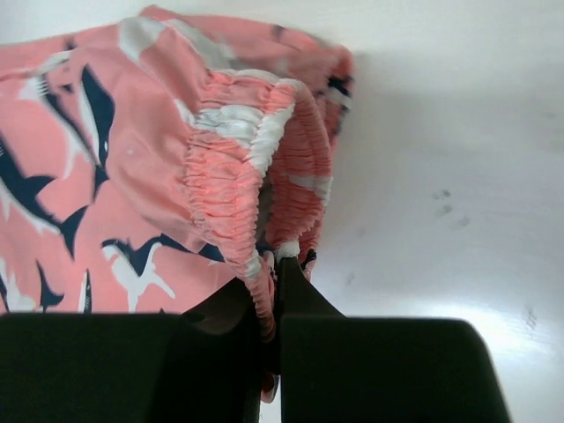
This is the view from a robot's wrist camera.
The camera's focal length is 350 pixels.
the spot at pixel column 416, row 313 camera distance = 0.254 metres
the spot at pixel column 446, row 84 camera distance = 0.217 metres
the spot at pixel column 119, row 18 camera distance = 0.275 metres
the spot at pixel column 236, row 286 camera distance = 0.101 metres
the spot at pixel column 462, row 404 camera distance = 0.032 metres
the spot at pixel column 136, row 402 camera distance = 0.032 metres
